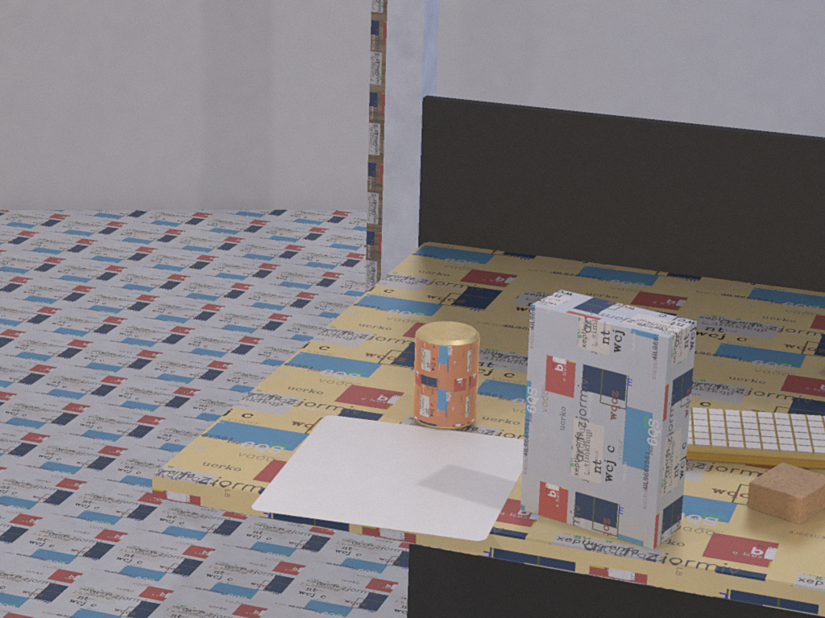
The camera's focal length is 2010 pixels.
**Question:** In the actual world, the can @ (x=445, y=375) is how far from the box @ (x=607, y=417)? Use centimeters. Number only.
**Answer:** 31

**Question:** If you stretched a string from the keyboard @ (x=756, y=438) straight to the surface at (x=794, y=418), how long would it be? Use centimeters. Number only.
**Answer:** 8

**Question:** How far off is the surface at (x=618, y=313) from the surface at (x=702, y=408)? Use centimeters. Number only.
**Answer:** 38

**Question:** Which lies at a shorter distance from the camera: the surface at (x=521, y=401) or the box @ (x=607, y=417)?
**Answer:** box @ (x=607, y=417)

